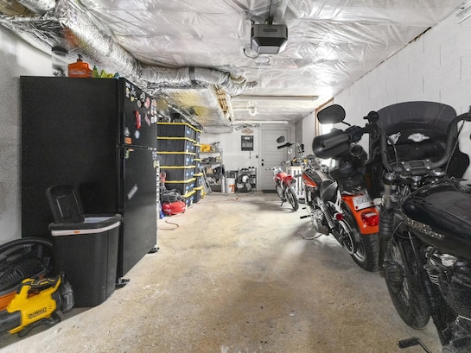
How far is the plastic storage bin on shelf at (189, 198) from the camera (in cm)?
468.0
